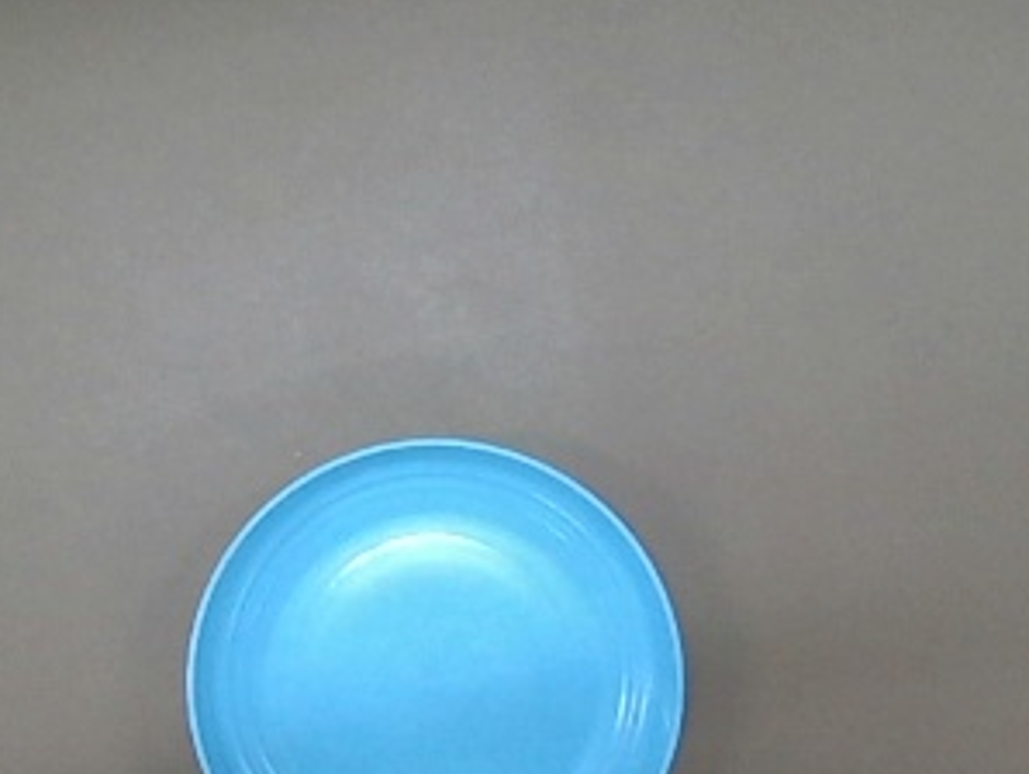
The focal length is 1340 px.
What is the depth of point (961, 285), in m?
0.544
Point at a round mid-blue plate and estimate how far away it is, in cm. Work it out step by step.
Pixel: (433, 637)
Edge pixels: (191, 684), (681, 684)
Span in the image = 681 − 191 = 490 px
Real span ≈ 19.6 cm
Distance = focal length × real span ÷ span in the image = 1340 × 19.6 ÷ 490 = 53.6 cm
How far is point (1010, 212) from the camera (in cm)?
54.2
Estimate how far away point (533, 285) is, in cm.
54.8
